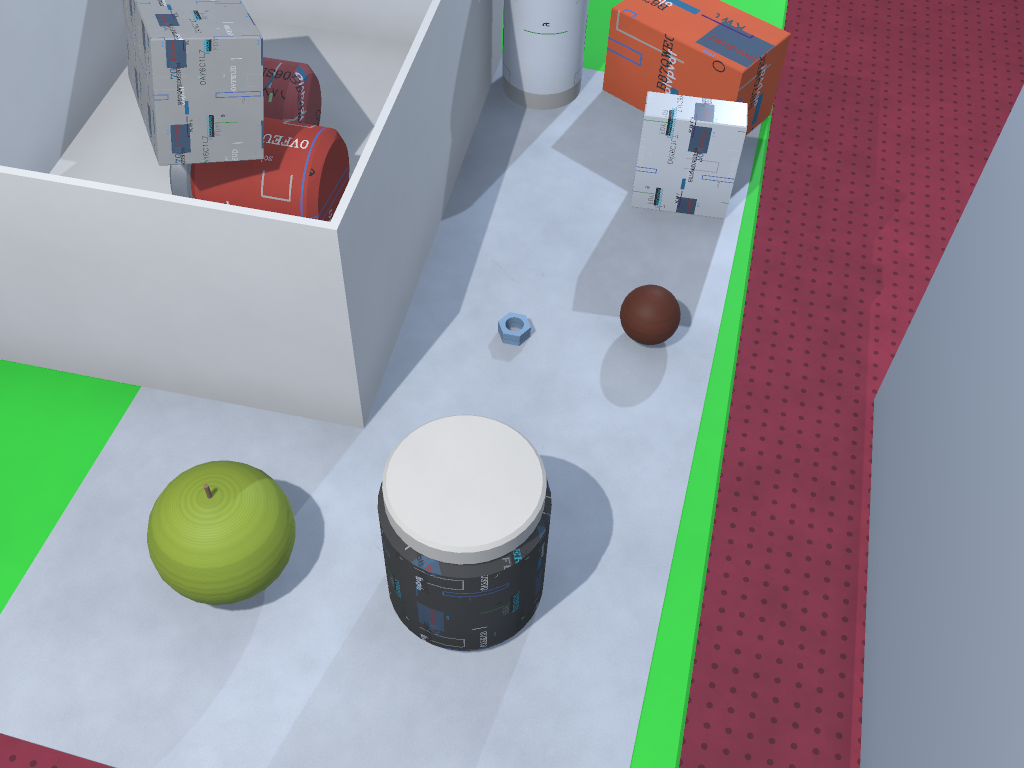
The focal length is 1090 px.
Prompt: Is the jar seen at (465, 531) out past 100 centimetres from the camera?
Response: no

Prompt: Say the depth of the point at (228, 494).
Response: 56.2 centimetres

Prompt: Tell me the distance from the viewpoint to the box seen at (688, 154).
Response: 76.3 centimetres

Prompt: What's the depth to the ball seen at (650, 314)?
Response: 69.6 centimetres

